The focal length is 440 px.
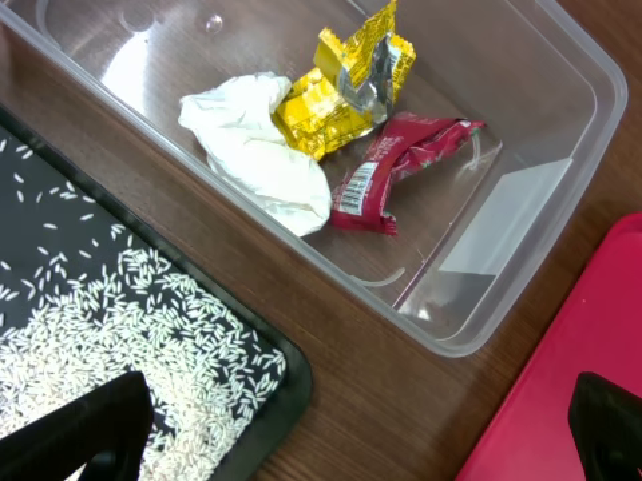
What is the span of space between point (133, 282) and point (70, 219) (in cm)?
4.8

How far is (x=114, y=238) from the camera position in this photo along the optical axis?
258 mm

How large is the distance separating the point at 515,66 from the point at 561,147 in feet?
0.188

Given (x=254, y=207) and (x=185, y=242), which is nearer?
(x=254, y=207)

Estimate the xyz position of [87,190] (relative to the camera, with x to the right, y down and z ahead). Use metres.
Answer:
(-0.130, -0.028, 0.257)

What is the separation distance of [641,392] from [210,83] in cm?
38.7

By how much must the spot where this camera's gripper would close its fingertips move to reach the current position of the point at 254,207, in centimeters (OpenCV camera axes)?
(-3.5, -4.7, 8.6)

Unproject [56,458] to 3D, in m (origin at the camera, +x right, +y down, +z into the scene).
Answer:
(-0.041, 0.034, 0.072)

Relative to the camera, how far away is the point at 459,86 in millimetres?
297

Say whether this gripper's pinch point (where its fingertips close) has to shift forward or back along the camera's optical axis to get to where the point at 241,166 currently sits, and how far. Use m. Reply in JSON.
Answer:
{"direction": "forward", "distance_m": 0.147}

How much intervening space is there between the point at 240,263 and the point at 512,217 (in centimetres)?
16.4

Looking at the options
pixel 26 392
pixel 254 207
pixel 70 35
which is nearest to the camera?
pixel 254 207

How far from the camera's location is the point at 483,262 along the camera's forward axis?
0.229 meters

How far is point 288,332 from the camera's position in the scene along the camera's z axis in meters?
0.273

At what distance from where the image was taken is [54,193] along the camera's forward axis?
255 mm

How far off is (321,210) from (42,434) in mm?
186

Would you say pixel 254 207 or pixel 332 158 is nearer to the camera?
pixel 254 207

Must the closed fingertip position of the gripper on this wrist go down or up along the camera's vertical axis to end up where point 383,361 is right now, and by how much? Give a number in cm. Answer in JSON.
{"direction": "down", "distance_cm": 4.5}

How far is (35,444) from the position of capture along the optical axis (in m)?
0.068

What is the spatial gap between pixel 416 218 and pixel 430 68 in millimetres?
108

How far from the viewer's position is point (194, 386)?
258 mm

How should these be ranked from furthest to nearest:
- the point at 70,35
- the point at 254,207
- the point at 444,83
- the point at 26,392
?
1. the point at 444,83
2. the point at 70,35
3. the point at 26,392
4. the point at 254,207

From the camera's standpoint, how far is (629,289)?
0.319 metres

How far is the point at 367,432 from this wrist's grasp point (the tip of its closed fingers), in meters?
0.203

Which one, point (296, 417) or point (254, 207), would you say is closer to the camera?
point (254, 207)

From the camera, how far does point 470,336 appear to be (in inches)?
7.43

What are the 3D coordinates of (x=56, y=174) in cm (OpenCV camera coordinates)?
(-14.6, -3.7, 25.6)
